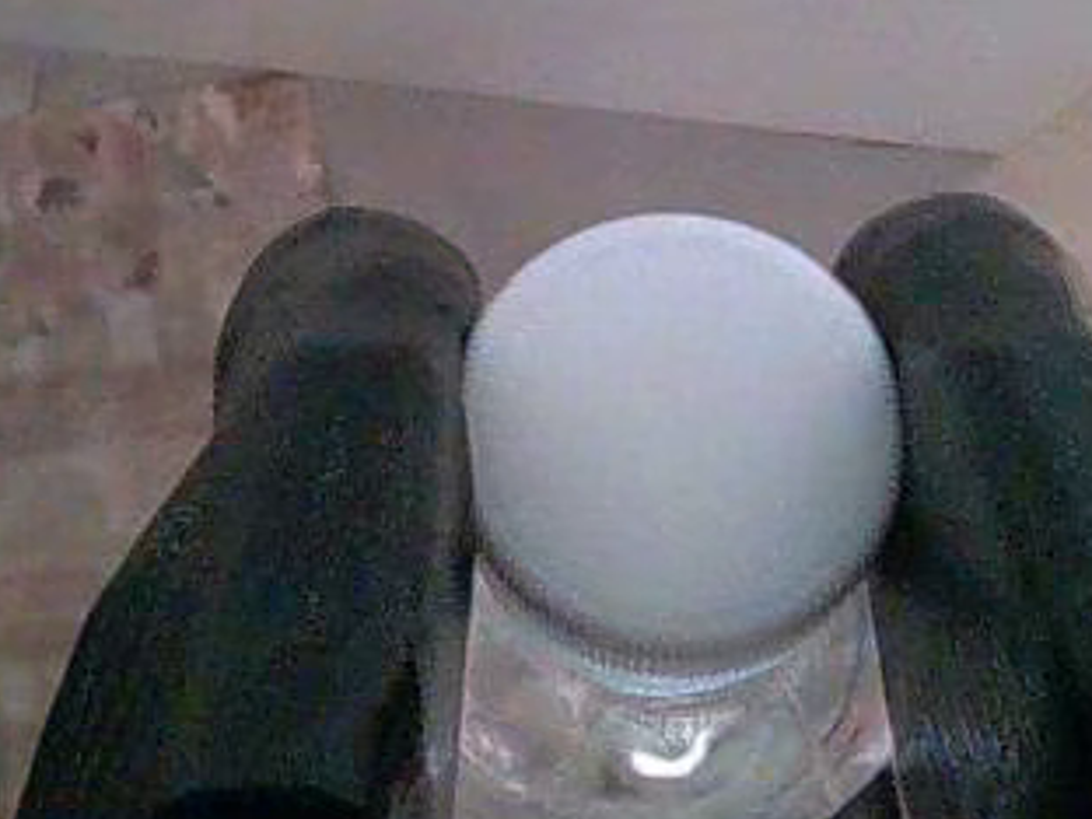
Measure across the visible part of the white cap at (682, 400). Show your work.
True size ≈ 2.6 cm
Endpoints: (682, 218), (682, 652)
Size in the image = 652 - 218 = 434 px
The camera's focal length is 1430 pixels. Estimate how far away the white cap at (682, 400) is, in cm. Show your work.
Depth = focal length * true size / size in the image = 1430 * 2.6 / 434 = 8.6 cm
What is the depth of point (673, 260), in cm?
8.7
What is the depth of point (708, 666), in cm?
8.0
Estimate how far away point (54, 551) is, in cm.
66.1
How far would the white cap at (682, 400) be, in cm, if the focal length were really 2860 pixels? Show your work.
Depth = focal length * true size / size in the image = 2860 * 2.6 / 434 = 17.1 cm
